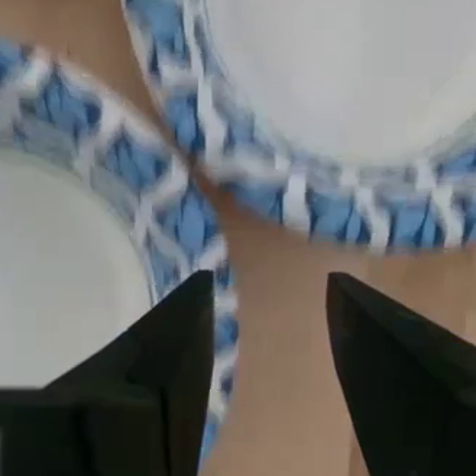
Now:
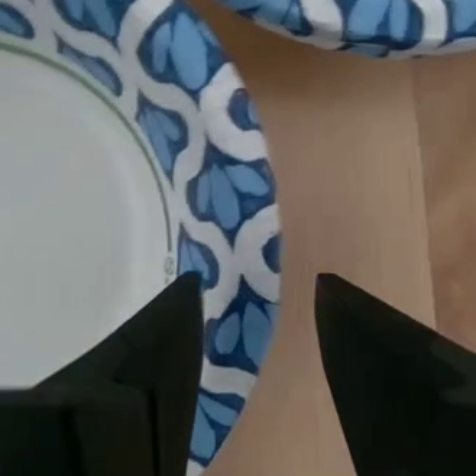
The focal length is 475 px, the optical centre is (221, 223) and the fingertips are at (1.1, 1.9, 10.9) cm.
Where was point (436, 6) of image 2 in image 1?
[383, 220]
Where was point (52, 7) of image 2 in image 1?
[93, 158]
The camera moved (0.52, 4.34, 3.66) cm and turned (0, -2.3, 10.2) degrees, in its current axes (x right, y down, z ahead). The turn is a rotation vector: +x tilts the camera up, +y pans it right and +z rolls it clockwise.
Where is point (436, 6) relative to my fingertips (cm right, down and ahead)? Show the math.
In image 1: (383, 220)
Lens distortion: small
Corrected for the turn = (383, 220) rotated by (0, 2.3, -10.2) degrees = (401, 189)
Disparity in y = 189 - 6 = 183 px
Pixels from centre = 189 - 223 = -34 px
Depth = (focal length · move down - pixels from centre · move ahead) / disparity = (475 · 4.34 - (-34) · 3.66) / 183 = (2061.5 - (-124.44)) / 183 = 2185.94 / 183 = 11.9 cm
Right of the camera = (x - centre x) · depth / focal length = (436 - 221) · 11.9 / 475 = 5.4 cm
Down from the camera = (y - centre y) · depth / focal length = (6 - 223) · 11.9 / 475 = -5.4 cm
Offset = (right, down, depth) - fingertips = (5.4, -5.4, 11.9) - (1.1, 1.9, 10.9) = (4.3, -7.3, 1.0) cm
Is that point where the fingertips would close? no
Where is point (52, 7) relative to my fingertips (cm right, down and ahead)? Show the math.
In image 1: (93, 158)
Lens distortion: small
Corrected for the turn = (93, 158) rotated by (0, 2.3, -10.2) degrees = (104, 180)
Disparity in y = 180 - 7 = 173 px
Pixels from centre = 180 - 223 = -43 px
Depth = (focal length · move down - pixels from centre · move ahead) / disparity = (475 · 4.34 - (-43) · 3.66) / 173 = (2061.5 - (-157.38)) / 173 = 2218.88 / 173 = 12.8 cm
Right of the camera = (x - centre x) · depth / focal length = (52 - 221) · 12.8 / 475 = -4.6 cm
Down from the camera = (y - centre y) · depth / focal length = (7 - 223) · 12.8 / 475 = -5.8 cm
Offset = (right, down, depth) - fingertips = (-4.6, -5.8, 12.8) - (1.1, 1.9, 10.9) = (-5.7, -7.7, 1.9) cm
Is that point where the fingertips would close? no
